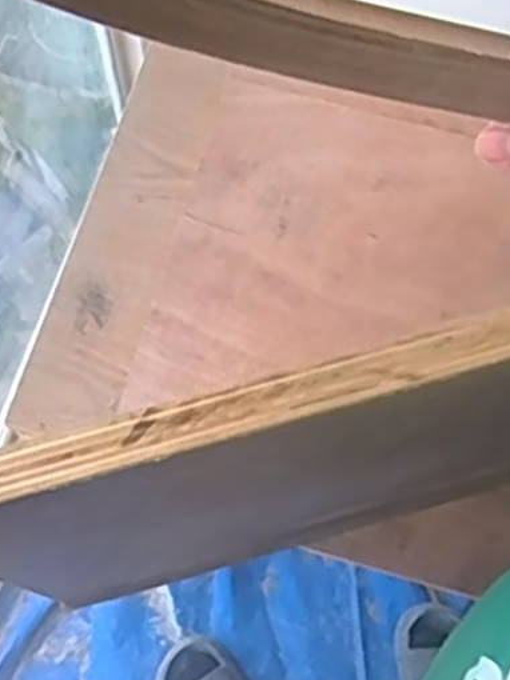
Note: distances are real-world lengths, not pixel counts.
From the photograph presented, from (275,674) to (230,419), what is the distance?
100.7 centimetres

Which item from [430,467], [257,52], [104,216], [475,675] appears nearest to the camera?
[475,675]

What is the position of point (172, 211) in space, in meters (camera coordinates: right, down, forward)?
(-0.074, -0.116, 0.810)

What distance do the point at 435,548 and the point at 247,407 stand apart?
411 millimetres

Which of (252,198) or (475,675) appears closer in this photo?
(475,675)

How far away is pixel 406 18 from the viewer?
873 millimetres

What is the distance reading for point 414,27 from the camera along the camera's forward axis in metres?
0.880

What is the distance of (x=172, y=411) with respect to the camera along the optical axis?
13.87 inches

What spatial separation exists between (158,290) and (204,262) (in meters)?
0.048

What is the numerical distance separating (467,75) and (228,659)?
102.8 cm

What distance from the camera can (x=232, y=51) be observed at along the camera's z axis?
37.5 cm

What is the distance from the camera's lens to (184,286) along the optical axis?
784mm

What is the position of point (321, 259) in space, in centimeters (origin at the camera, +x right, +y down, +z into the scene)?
(5.7, -7.0, 79.4)

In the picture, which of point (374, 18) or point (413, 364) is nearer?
point (413, 364)

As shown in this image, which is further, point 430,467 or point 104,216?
point 104,216

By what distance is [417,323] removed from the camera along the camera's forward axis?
0.785m

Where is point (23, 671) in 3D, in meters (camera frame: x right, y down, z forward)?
(-0.318, 0.454, 1.262)

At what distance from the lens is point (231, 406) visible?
35.5 centimetres

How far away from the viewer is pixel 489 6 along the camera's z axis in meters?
0.839

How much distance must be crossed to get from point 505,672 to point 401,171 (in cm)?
56.5

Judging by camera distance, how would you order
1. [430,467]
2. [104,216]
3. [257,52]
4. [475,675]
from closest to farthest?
[475,675], [257,52], [430,467], [104,216]

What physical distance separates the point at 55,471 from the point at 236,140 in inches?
21.24

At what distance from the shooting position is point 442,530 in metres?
0.720
